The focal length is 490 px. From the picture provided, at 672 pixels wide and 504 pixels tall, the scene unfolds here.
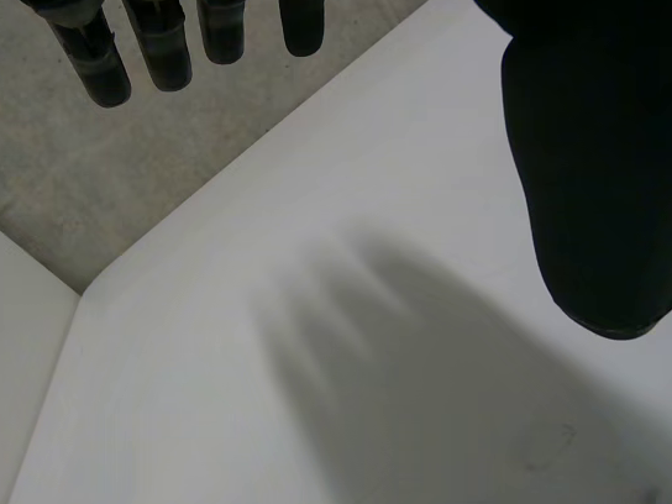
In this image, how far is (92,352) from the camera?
0.448 metres

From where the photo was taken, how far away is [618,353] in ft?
0.500

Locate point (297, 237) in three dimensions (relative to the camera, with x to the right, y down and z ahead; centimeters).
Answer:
(-2.9, -1.1, 35.8)

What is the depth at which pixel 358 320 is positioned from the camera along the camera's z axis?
241mm

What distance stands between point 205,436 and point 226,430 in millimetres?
16

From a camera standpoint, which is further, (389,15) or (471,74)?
(389,15)

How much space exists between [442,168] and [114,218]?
492 mm

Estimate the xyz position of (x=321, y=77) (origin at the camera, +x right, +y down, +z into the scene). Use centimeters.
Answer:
(-2.0, -23.7, 64.9)

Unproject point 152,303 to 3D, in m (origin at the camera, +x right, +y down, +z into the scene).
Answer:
(-0.169, 0.047, 0.443)

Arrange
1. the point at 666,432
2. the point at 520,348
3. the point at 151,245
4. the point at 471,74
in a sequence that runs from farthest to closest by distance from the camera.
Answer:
the point at 151,245, the point at 471,74, the point at 520,348, the point at 666,432

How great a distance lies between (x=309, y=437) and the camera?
20.6cm

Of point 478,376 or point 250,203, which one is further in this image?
point 250,203

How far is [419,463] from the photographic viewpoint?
165 mm

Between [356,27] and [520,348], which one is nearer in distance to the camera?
[520,348]

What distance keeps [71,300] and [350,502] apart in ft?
1.825

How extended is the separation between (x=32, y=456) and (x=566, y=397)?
389 millimetres

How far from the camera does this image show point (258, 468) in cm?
21.0

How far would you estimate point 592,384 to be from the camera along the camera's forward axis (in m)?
0.150

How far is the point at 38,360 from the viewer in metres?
0.473

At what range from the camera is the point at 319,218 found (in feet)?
1.182

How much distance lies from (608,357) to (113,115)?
60.2 cm

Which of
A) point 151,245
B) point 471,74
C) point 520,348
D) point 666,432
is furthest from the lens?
point 151,245

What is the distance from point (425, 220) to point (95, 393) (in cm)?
29.0
